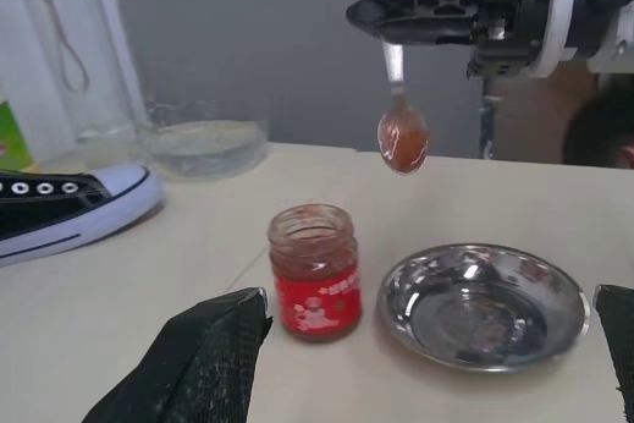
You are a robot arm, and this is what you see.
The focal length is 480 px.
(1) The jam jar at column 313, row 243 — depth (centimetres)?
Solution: Approximately 28.6 cm.
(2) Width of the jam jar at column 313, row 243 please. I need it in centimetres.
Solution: Approximately 5.3 cm.
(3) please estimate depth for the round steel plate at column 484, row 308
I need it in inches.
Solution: Approximately 13.5 in.
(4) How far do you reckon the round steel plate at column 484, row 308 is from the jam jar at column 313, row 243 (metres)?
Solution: Approximately 0.134 m.
